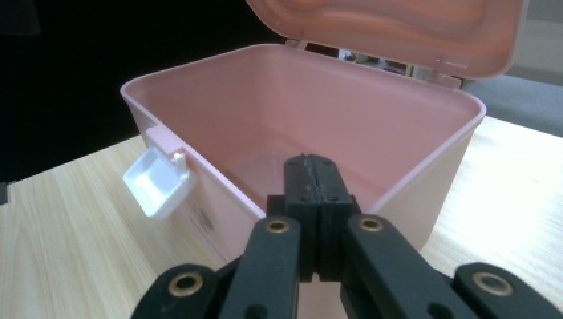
- line length the white latch near [158, 181] to the spot at pixel [460, 23]: 21 cm
- closer one (the white latch near [158, 181], the spot at pixel [434, 33]): The white latch near [158, 181]
- which farther the spot at pixel [364, 146] or the spot at pixel [436, 122]: The spot at pixel [364, 146]
- line length the spot at pixel [60, 267] to the spot at pixel [161, 144]: 18 cm
- the spot at pixel [60, 267] depth estimate: 24 cm
- the spot at pixel [460, 23] distance to camera: 19 cm
